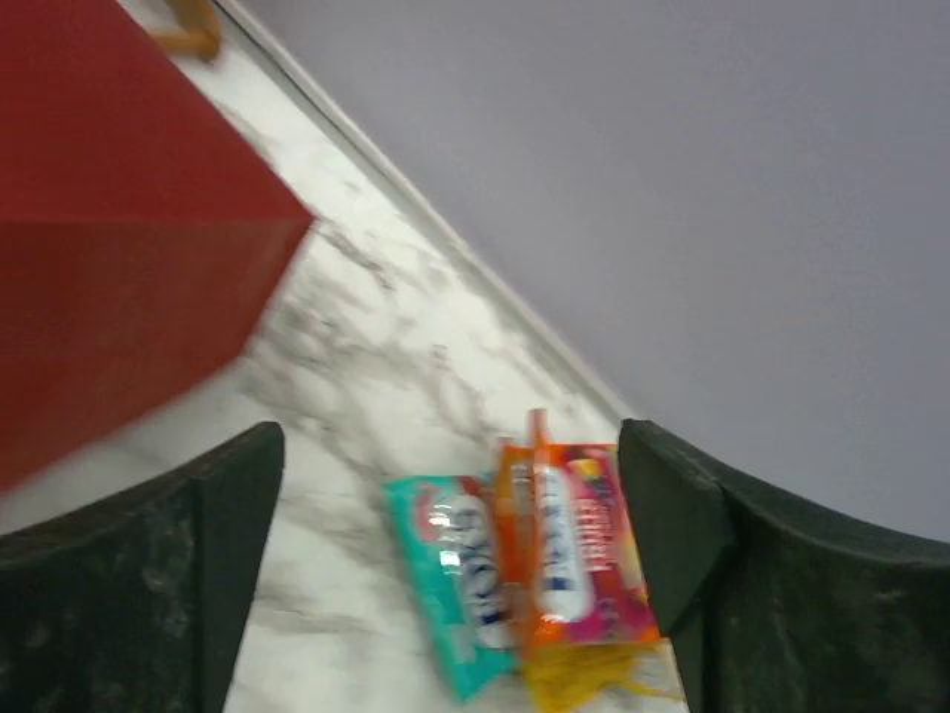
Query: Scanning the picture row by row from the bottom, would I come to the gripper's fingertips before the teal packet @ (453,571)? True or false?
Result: false
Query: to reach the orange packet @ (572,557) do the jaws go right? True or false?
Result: true
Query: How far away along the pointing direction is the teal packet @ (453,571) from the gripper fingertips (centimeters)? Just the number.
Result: 5.1
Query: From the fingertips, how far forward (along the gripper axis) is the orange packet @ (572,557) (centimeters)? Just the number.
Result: 4.5
